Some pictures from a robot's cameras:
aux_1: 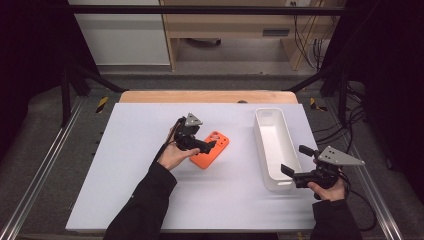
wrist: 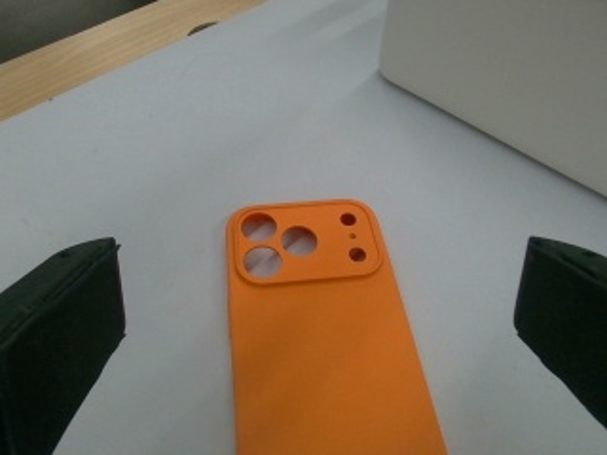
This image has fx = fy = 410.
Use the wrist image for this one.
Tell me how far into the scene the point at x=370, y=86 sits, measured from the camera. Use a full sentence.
From where the picture was taken, the point at x=370, y=86 is about 28.4 centimetres away.
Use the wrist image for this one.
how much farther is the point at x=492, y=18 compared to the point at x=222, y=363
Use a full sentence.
The distance from the camera to the point at x=492, y=18 minus the distance to the point at x=222, y=363 comes out to 4.2 centimetres.
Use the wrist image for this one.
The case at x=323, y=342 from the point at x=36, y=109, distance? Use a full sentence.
The straight-line distance between the case at x=323, y=342 and the point at x=36, y=109 is 23.1 centimetres.
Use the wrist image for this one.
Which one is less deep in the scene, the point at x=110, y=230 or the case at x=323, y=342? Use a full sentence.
Between the case at x=323, y=342 and the point at x=110, y=230, the nearer to the camera turns out to be the case at x=323, y=342.
